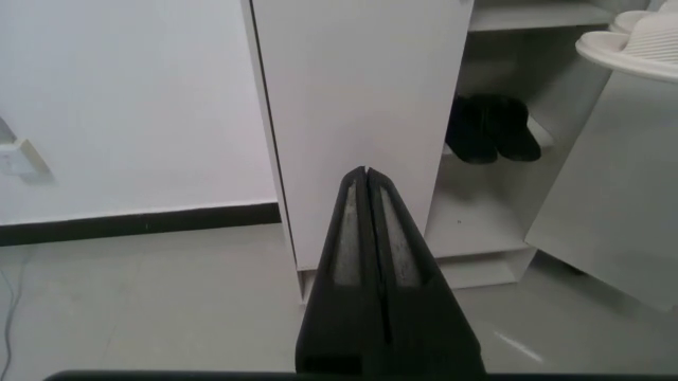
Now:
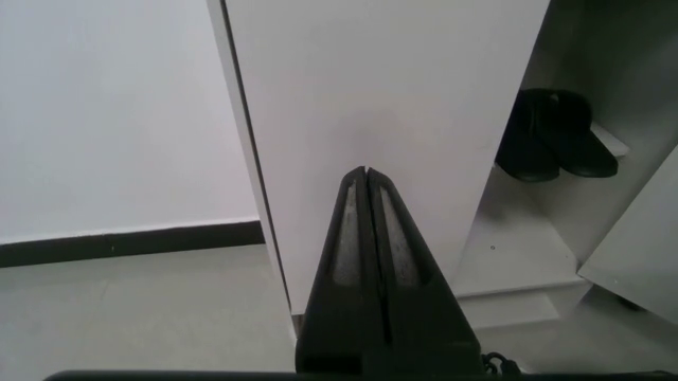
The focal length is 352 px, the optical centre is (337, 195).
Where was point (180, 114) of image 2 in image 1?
[211, 114]
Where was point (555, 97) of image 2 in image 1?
[505, 101]
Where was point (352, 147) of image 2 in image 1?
[344, 137]
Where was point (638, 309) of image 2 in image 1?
[579, 272]
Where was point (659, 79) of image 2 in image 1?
[570, 90]
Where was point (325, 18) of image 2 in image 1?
[327, 55]
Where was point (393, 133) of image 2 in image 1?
[372, 128]
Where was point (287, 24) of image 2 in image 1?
[303, 59]
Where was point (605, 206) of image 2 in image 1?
[541, 186]
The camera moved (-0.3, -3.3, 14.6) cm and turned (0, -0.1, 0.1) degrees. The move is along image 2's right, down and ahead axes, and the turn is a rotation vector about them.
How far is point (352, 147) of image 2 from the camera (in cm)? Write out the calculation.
Same point in image 1: (344, 137)
Lens distortion: small
Without the rotation = (344, 137) rotated by (0, 0.1, -0.1) degrees = (345, 137)
Disparity in y = 137 − 147 = -10 px
Pixels from centre = 137 − 195 = -58 px
Depth = (focal length × move down − pixels from centre × move ahead) ÷ disparity = (352 × (-3.3) − (-58) × 14.6) ÷ (-10) = (-1161.6 − (-846.8)) ÷ (-10) = -314.8 ÷ (-10) = 31.5 cm
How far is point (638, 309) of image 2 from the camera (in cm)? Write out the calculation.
Same point in image 1: (579, 272)
Lens distortion: small
Without the rotation = (579, 272) rotated by (0, 0.1, -0.1) degrees = (580, 272)
Disparity in x = 580 − 638 = -58 px
Pixels from centre = 580 − 337 = 243 px
Depth = (focal length × move right − pixels from centre × move ahead) ÷ disparity = (352 × (-0.3) − 243 × 14.6) ÷ (-58) = (-105.6 − 3547.8) ÷ (-58) = -3653.4 ÷ (-58) = 63.0 cm
